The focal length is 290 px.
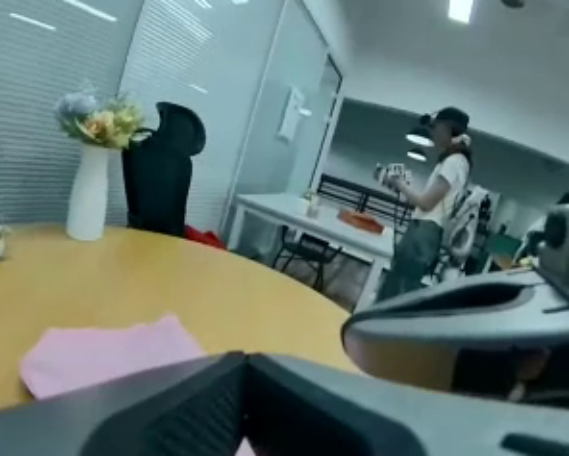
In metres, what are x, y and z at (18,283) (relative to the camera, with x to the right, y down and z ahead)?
(-0.440, 0.101, 0.365)

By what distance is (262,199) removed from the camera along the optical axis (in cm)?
196.9

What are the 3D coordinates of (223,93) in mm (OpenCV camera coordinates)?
(-353, -814, 1610)

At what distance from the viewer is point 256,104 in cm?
197.6

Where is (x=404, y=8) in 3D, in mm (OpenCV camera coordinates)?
(1527, -2609, 2893)

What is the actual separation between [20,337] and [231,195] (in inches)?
73.94

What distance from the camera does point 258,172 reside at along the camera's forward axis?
2384mm

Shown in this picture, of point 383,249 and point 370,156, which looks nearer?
point 383,249

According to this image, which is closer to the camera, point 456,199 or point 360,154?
point 456,199

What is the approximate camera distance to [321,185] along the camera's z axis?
4.346m

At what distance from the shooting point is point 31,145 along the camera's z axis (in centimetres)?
75.1

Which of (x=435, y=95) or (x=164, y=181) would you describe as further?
(x=435, y=95)

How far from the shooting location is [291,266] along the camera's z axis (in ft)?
10.041

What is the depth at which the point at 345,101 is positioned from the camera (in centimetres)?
389.6

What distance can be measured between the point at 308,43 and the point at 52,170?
238.7 centimetres

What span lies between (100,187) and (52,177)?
50.7cm

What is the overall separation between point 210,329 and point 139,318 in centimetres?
12.0

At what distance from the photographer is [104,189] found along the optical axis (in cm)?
61.3

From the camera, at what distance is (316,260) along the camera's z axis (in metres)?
2.437

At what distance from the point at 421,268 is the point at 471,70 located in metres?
3.144

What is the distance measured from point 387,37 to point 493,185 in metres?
2.423

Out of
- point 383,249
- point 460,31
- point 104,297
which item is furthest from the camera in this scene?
point 460,31

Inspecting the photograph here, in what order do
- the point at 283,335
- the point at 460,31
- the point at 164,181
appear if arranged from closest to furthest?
1. the point at 283,335
2. the point at 164,181
3. the point at 460,31
